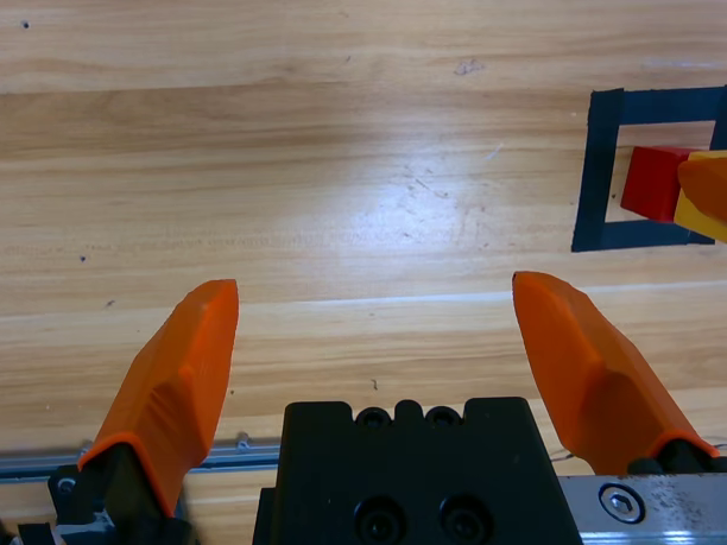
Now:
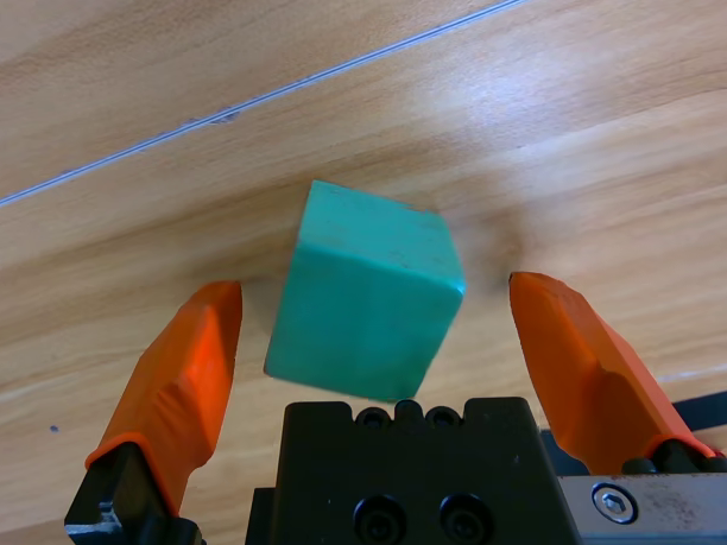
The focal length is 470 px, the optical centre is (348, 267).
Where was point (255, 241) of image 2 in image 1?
out of view
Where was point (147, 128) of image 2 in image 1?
out of view
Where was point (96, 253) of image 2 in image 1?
out of view
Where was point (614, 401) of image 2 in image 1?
on the gripper
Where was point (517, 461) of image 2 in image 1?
on the gripper
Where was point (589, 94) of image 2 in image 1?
out of view
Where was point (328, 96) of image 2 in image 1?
out of view
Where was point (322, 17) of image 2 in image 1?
out of view
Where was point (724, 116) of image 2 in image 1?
out of view
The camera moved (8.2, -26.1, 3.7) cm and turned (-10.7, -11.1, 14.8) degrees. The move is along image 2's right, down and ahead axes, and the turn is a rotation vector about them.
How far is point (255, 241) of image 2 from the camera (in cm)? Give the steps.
In image 1: out of view, so can't triangulate
Depth ≈ 14.5 cm
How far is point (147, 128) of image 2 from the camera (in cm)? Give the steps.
In image 1: out of view, so can't triangulate
Depth ≈ 12.8 cm
